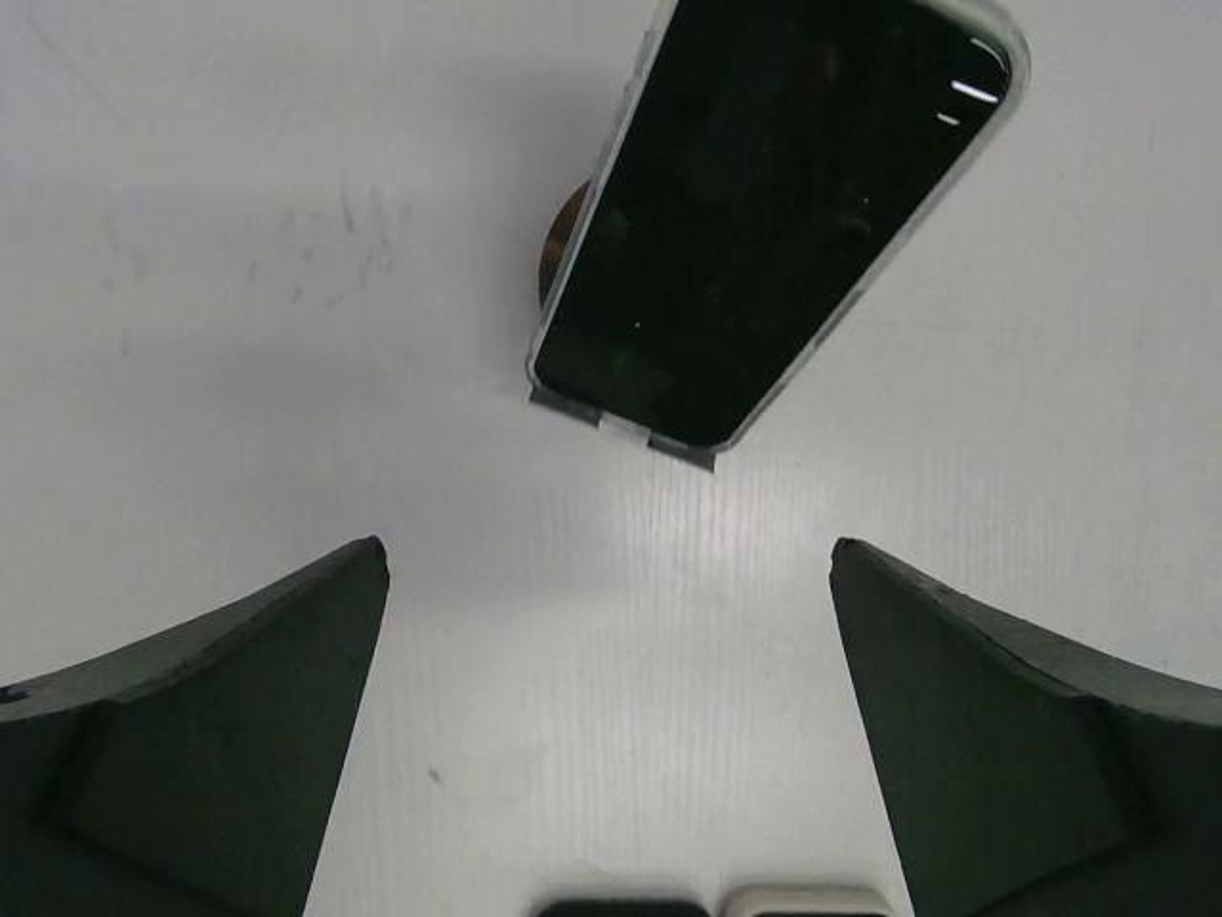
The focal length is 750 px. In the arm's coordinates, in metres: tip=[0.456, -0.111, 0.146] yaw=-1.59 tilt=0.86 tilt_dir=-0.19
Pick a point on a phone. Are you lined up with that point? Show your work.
Phone: pixel (791, 134)
Spot straight below the gripper: (543, 503)
Gap right in the image ≈ 0.043 m
Gap up in the image ≈ 0.090 m
Image right, in the arm's axes = (cos(yaw), sin(yaw)) = (cos(-1.59), sin(-1.59)) = (-0.019, -1.000)
Image up, in the arm's axes = (-sin(yaw), cos(yaw)) = (1.000, -0.019)
Move = gap right × image right + gap up × image up = 0.043 × (-0.019, -1.000) + 0.090 × (1.000, -0.019) = (0.089, -0.045) m
Goal = tip + move = (0.456, -0.111) + (0.089, -0.045) = (0.545, -0.156) m
Distance to move = √(0.089² + (-0.045)²) = 0.100 m
Lined up (within 0.02 m)? 0.100 ≥ 0.02, so no
